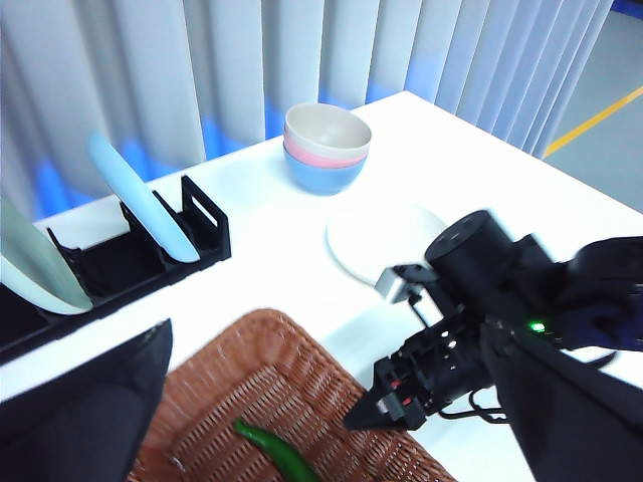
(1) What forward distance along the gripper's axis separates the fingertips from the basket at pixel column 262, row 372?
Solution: ~12.4in
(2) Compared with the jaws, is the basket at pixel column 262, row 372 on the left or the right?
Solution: left
